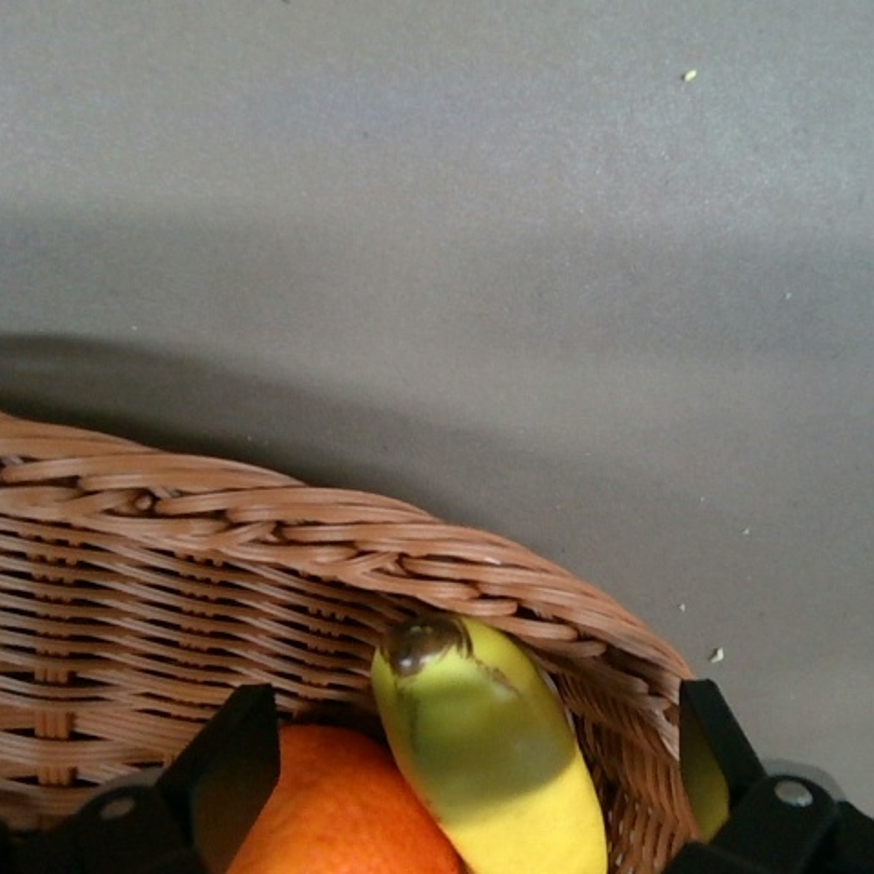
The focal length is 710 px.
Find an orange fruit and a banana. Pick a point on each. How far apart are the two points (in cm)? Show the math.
Orange fruit: pixel (330, 827), depth ~ 15.3 cm
Banana: pixel (483, 747), depth ~ 14.8 cm
Offset across the image ~ 3.9 cm
Depth offset = 15.3 - 14.8 = 0.5 cm
Straight-line distance = sqrt(offset across the image**2 + depth offset**2) = sqrt(3.9**2 + 0.5**2) = 3.9 cm
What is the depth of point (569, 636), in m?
0.143
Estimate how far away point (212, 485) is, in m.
0.127
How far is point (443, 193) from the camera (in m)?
0.175
